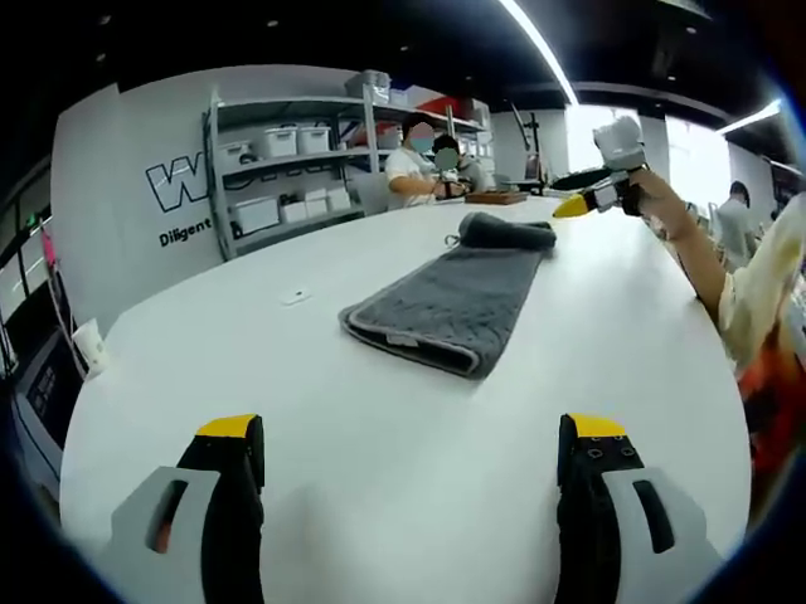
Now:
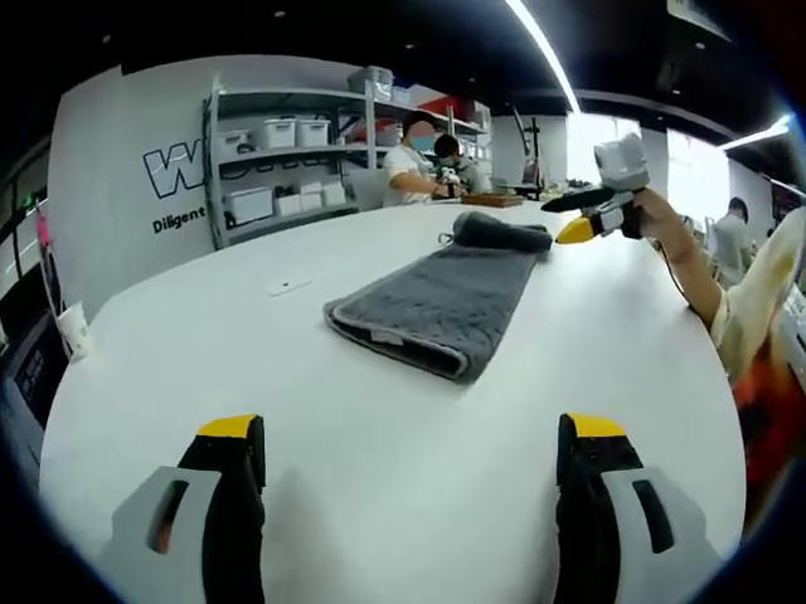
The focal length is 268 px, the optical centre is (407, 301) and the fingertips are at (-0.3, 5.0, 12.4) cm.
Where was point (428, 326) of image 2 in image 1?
[441, 328]
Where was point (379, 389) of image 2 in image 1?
[396, 389]
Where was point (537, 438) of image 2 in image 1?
[542, 437]
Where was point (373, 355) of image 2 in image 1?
[390, 357]
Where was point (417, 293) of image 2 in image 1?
[428, 297]
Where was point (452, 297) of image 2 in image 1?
[461, 300]
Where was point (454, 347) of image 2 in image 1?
[466, 346]
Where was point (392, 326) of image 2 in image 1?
[406, 329]
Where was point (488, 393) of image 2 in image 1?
[497, 390]
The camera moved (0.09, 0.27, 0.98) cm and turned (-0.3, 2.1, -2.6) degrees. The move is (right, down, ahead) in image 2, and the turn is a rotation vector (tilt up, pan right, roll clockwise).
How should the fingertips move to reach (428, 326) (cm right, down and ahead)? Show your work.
Same point in image 1: (441, 328)
Lens distortion: small
Corrected for the turn = (441, 328) rotated by (0.3, -2.1, 2.6) degrees = (430, 328)
Disparity in x = 430 - 428 = 2 px, too small to triangulate
Depth ≈ 23.3 cm
Right of the camera = (x - centre x) * depth / focal length = (428 - 407) * 23.3 / 268 = 1.8 cm
Down from the camera = (y - centre y) * depth / focal length = (326 - 301) * 23.3 / 268 = 2.2 cm
From the fingertips = (right, down, depth) - fingertips = (1.8, 2.2, 23.3) - (-0.3, 5.0, 12.4) = (2.1, -2.8, 10.9) cm
Would closing now pinch that exact spot? no
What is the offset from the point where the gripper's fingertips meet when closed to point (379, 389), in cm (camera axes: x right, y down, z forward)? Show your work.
Same point in image 1: (396, 389)
Lens distortion: small
Corrected for the turn = (396, 389) rotated by (0.3, -2.1, 2.6) degrees = (382, 387)
Disparity in x = 382 - 379 = 3 px, too small to triangulate
Depth ≈ 18.3 cm
Right of the camera ≈ -2.0 cm
Down from the camera ≈ 6.3 cm
From the fingertips = (right, down, depth) - fingertips = (-2.0, 6.3, 18.3) - (-0.3, 5.0, 12.4) = (-1.7, 1.3, 5.9) cm
Would closing now pinch that exact spot? no
